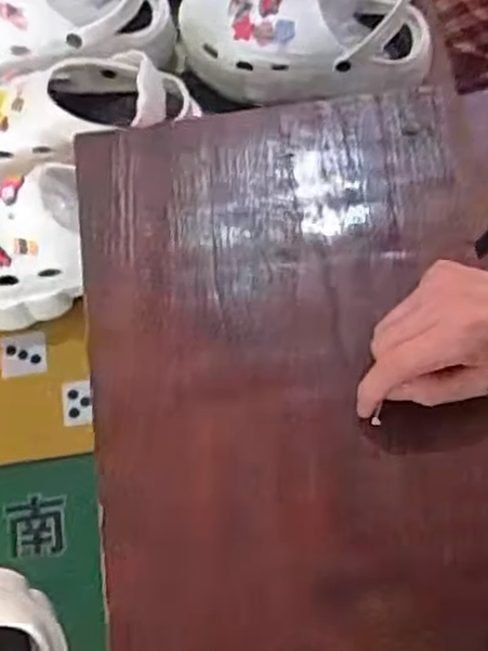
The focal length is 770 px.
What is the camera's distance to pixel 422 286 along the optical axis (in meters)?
0.438

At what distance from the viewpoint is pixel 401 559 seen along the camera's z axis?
41.9 centimetres

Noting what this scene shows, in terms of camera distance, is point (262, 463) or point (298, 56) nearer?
point (262, 463)

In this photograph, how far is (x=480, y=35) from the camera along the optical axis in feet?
3.692

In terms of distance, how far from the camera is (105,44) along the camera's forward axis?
2.783 feet

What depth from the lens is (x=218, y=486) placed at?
1.456 ft

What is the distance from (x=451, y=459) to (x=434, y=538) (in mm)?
47

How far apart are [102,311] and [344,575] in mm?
225

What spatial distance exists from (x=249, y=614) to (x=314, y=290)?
20.5 centimetres

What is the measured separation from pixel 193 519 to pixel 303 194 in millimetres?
223

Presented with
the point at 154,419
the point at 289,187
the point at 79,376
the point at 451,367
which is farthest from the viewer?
the point at 79,376

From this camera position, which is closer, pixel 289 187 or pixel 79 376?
pixel 289 187

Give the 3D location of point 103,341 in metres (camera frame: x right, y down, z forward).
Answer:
(-0.087, 0.013, 0.495)

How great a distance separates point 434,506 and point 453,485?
1.6 centimetres

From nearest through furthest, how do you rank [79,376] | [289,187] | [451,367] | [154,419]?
1. [451,367]
2. [154,419]
3. [289,187]
4. [79,376]

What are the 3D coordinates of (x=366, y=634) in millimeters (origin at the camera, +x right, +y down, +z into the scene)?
(68, 172, 406)

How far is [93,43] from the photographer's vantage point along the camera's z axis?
0.843 meters

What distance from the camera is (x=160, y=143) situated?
0.537 meters

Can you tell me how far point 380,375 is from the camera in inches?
16.73

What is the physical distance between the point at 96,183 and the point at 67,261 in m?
0.216

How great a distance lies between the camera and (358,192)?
1.691 ft

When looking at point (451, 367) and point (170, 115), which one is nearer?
point (451, 367)

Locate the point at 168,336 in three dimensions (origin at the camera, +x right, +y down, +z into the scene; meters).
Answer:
(-0.047, 0.009, 0.494)
